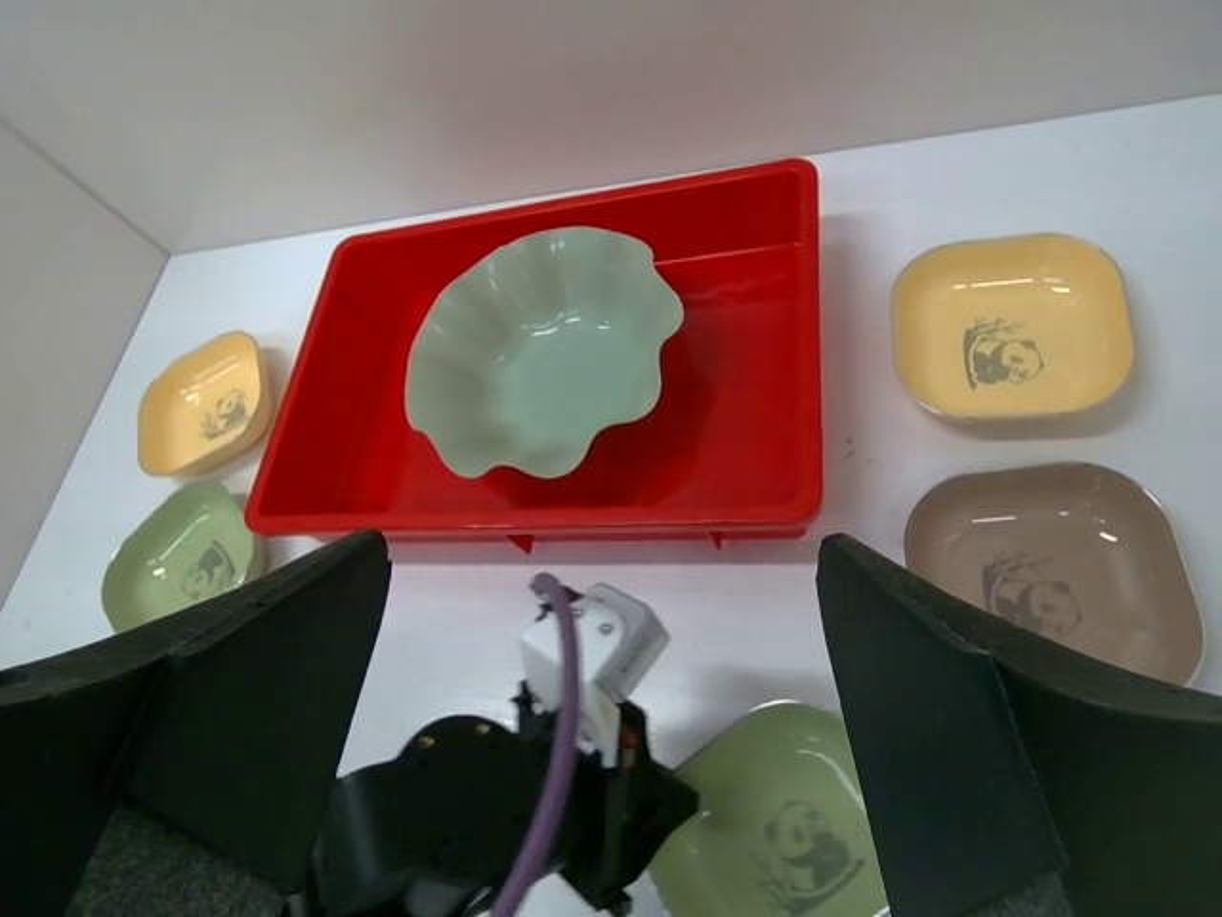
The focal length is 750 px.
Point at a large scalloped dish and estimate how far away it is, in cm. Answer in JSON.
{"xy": [537, 352], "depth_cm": 63.8}
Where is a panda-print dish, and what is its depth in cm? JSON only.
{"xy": [1012, 329], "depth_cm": 52.5}
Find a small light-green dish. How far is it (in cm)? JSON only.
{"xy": [193, 553], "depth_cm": 67.9}
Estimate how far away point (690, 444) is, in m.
0.566
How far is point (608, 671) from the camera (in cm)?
32.6
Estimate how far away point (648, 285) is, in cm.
57.4
